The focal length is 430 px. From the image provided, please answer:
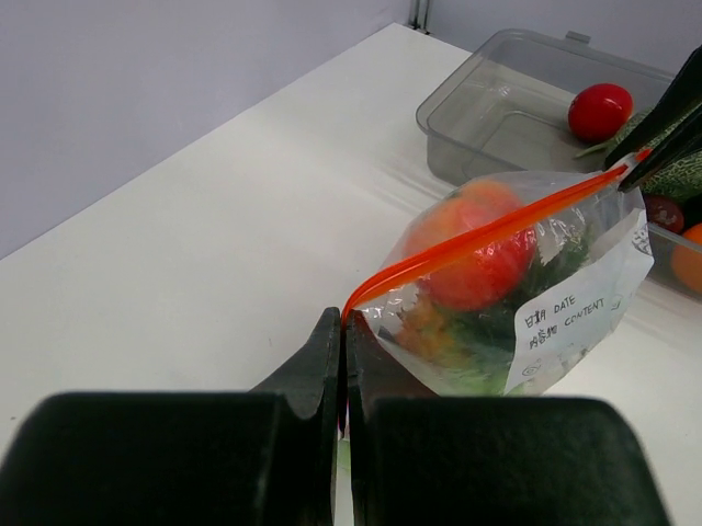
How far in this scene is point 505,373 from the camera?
197mm

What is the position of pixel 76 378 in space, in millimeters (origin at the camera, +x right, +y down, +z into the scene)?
(-263, 106, 402)

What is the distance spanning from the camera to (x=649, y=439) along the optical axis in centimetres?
37.8

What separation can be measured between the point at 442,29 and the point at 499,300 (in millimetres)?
834

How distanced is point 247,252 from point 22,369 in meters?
0.24

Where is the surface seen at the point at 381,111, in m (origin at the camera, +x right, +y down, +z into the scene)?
(0.044, -0.240, 0.657)

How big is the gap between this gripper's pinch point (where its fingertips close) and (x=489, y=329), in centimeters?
7.5

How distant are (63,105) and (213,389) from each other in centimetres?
34.0

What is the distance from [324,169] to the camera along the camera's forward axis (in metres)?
0.58

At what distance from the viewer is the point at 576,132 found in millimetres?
610

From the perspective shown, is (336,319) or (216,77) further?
(216,77)

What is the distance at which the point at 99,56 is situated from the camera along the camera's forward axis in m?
0.45

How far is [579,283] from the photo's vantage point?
0.655 feet

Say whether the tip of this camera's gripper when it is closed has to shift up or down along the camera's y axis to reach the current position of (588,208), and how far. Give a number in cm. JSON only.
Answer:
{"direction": "up", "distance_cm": 4.8}

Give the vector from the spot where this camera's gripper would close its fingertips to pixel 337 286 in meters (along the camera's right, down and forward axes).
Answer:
(-0.015, 0.002, 0.320)

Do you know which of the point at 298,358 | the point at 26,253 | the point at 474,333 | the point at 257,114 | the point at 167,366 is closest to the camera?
the point at 298,358

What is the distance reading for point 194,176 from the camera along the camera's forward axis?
0.56 m

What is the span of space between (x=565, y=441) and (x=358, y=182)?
0.55m

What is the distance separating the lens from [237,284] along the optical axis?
1.536 ft

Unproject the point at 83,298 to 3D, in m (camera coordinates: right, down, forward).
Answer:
(-0.287, 0.034, 0.453)

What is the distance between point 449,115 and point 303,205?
9.07 inches

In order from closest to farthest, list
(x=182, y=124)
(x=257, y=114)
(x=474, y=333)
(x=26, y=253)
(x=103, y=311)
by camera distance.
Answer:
(x=474, y=333)
(x=103, y=311)
(x=26, y=253)
(x=182, y=124)
(x=257, y=114)

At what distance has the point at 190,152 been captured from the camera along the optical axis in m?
0.59

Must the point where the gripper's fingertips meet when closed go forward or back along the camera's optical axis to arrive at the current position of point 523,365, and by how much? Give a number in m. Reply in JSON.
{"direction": "forward", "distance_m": 0.050}

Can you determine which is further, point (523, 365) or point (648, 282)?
point (648, 282)

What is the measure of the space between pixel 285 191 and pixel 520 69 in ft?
1.41
